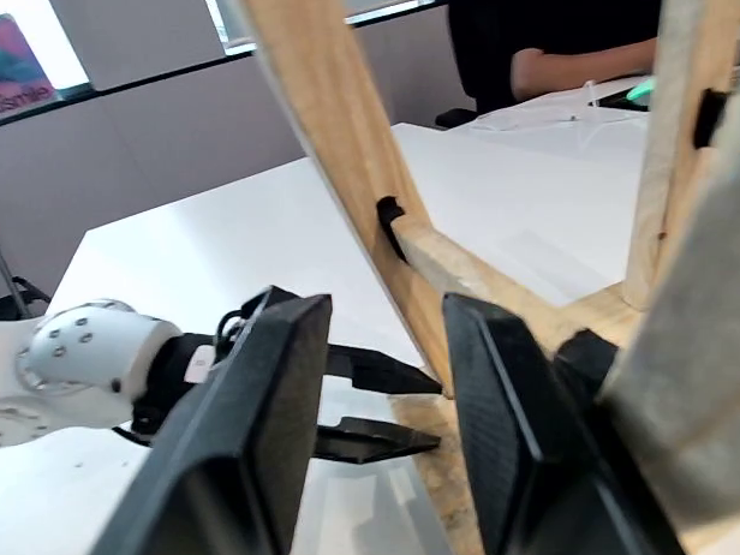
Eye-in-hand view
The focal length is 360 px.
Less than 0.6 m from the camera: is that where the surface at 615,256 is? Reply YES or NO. YES
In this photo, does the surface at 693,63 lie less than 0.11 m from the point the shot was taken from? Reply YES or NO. NO
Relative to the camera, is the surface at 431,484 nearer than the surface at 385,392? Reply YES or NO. YES
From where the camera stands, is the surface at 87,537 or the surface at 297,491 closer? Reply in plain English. When the surface at 87,537 and the surface at 297,491 are compared by distance to the camera, the closer is the surface at 297,491.
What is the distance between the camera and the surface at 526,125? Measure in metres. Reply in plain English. The surface at 526,125 sits 0.614 m from the camera.
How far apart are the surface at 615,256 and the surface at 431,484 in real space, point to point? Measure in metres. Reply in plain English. From the surface at 615,256 to the surface at 431,484 it is 0.235 m.
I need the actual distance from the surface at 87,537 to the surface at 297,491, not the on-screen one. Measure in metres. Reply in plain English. From the surface at 87,537 to the surface at 297,491 it is 0.227 m.
